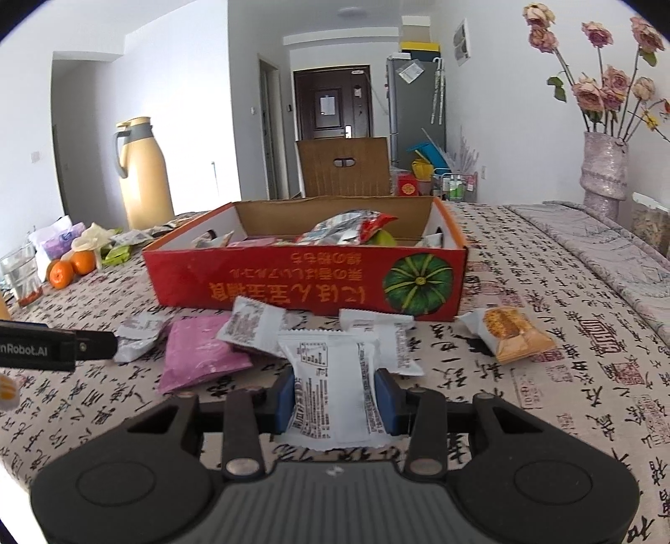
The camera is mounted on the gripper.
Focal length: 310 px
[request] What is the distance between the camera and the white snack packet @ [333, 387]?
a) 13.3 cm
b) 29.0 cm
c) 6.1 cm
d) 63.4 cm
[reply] a
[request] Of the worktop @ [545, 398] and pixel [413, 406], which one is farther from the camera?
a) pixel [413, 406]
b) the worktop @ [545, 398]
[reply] b
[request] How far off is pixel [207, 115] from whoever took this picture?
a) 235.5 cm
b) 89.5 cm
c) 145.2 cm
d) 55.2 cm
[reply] a
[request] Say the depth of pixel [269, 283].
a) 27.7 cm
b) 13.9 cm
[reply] a
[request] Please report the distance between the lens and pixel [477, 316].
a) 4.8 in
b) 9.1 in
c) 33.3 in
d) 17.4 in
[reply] b
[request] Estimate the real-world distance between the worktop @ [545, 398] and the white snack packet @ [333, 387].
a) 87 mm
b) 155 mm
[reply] b
